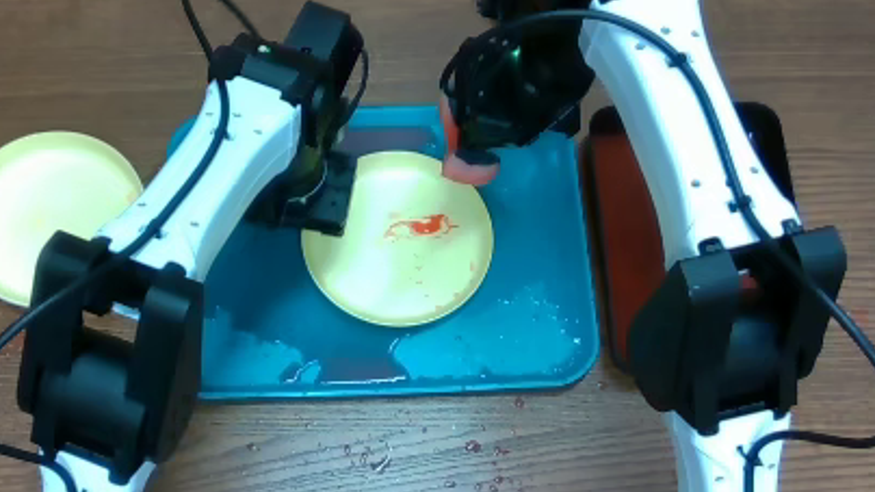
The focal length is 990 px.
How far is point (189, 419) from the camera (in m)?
0.608
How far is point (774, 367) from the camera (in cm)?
58.0
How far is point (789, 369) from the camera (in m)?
0.582
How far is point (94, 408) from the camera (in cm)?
56.3
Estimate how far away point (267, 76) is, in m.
0.661
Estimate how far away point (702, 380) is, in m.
0.577
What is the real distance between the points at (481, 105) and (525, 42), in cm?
5.8
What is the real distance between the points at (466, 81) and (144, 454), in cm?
38.8
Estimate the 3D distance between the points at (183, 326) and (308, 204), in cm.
33.1
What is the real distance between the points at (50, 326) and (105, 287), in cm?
4.1
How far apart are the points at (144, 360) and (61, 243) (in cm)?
7.9
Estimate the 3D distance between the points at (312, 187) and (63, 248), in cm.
31.2
